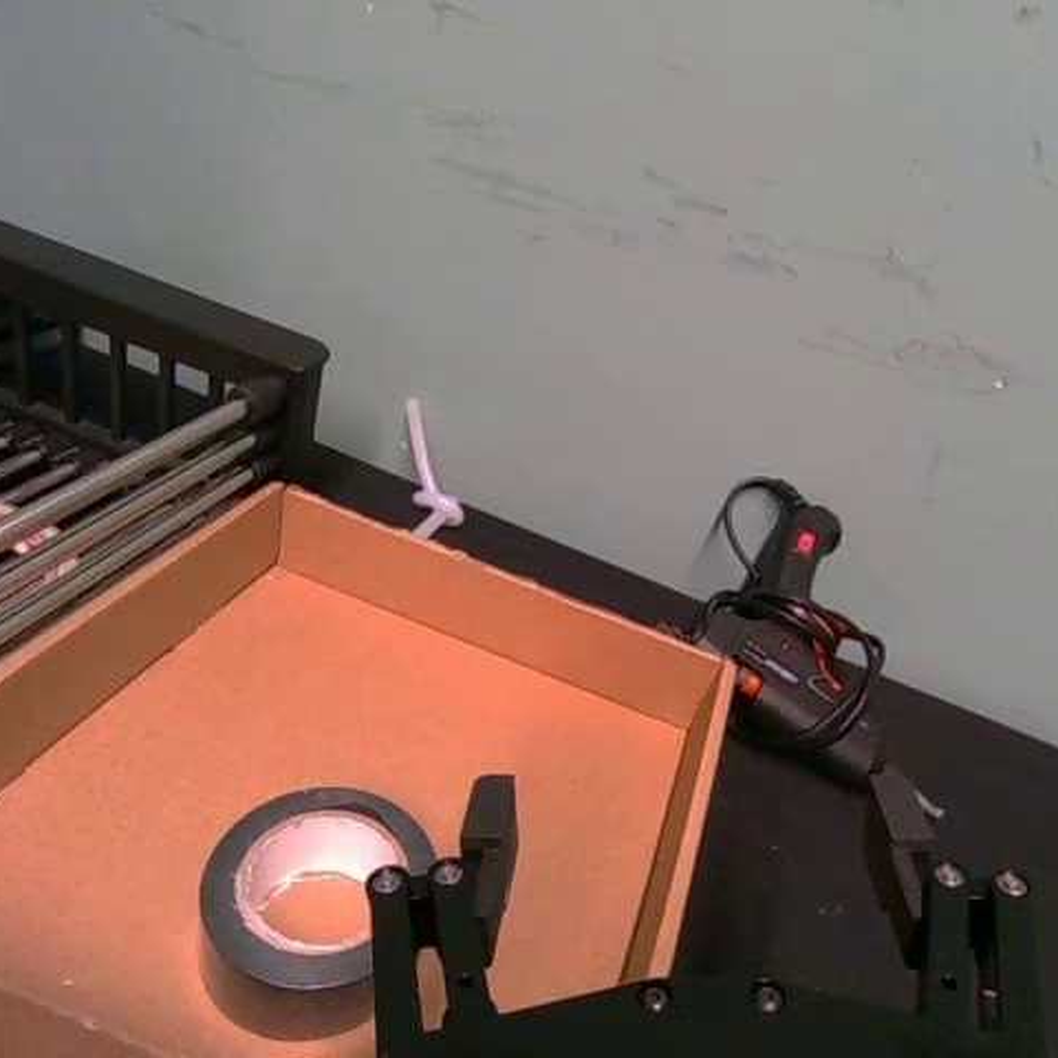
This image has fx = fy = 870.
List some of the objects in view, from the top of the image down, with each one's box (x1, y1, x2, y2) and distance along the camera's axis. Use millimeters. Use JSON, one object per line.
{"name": "white plastic zip tie", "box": [406, 399, 465, 538], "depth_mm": 423}
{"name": "black tape roll", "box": [201, 787, 434, 1038], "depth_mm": 206}

